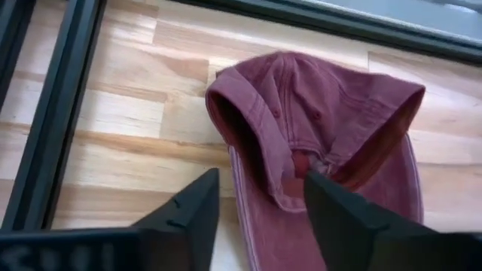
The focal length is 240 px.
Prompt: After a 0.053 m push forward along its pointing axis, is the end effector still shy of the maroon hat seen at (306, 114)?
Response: yes

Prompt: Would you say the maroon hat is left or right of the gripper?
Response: right

